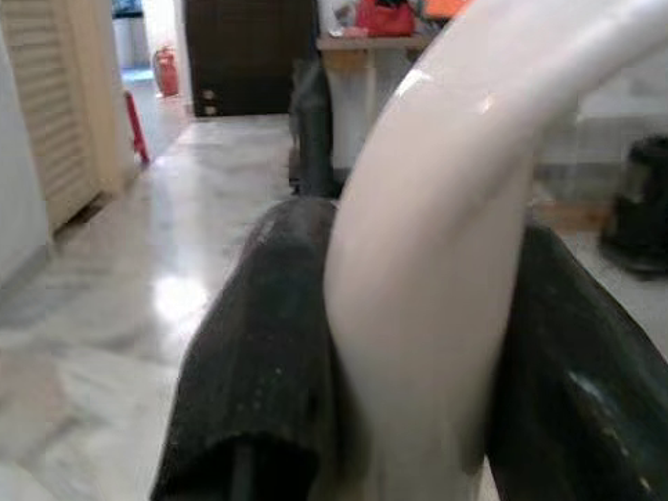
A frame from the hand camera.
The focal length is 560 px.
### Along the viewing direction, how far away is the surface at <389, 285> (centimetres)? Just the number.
5.7

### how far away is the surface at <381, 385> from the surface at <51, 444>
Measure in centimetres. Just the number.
119.2

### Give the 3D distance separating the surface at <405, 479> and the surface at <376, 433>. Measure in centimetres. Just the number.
0.9

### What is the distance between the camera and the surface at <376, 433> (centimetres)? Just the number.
6.5

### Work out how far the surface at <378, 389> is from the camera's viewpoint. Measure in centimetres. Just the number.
6.2

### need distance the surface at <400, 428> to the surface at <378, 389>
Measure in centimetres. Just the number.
0.6

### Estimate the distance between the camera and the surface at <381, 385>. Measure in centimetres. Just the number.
6.2

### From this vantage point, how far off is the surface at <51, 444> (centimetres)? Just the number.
106.3

